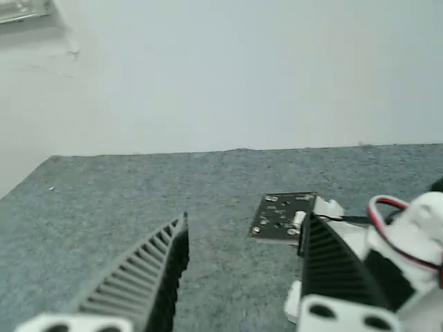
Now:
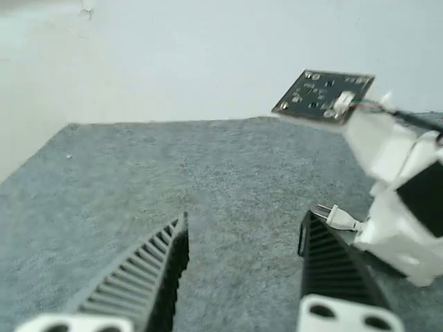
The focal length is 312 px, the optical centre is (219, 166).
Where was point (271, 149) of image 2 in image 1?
[249, 180]
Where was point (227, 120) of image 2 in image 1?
[208, 152]
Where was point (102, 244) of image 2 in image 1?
[84, 276]
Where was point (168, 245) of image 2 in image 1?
on the gripper
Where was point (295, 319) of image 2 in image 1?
out of view
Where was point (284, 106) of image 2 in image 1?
moved
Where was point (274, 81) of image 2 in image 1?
[251, 116]
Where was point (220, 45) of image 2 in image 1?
[201, 84]
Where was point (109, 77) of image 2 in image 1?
[94, 111]
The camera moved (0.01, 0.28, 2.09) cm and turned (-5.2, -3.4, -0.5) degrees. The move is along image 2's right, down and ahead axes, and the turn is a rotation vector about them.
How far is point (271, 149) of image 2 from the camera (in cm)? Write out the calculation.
Same point in image 1: (249, 180)
Lens distortion: small
Without the rotation = (249, 180) rotated by (5.2, 3.4, 0.5) degrees = (268, 152)
Disparity in x = 268 - 271 = -3 px, too small to triangulate
Depth by eye ≈ 42.4 cm
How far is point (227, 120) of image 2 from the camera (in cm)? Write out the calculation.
Same point in image 1: (208, 152)
Lens distortion: small
Without the rotation = (208, 152) rotated by (5.2, 3.4, 0.5) degrees = (227, 123)
Disparity in y = 123 - 120 = 3 px, too small to triangulate
Depth by eye ≈ 51.0 cm
